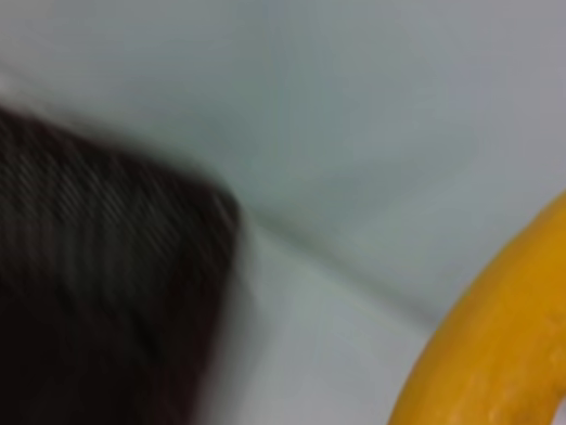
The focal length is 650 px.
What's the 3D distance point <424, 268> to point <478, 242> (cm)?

4.4 centimeters

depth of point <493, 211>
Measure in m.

0.412 meters

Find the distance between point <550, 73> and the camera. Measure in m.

0.350 meters

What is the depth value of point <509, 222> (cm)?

41.3 centimeters

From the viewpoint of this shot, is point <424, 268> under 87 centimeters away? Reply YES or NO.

YES

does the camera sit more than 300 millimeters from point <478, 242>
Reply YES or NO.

YES

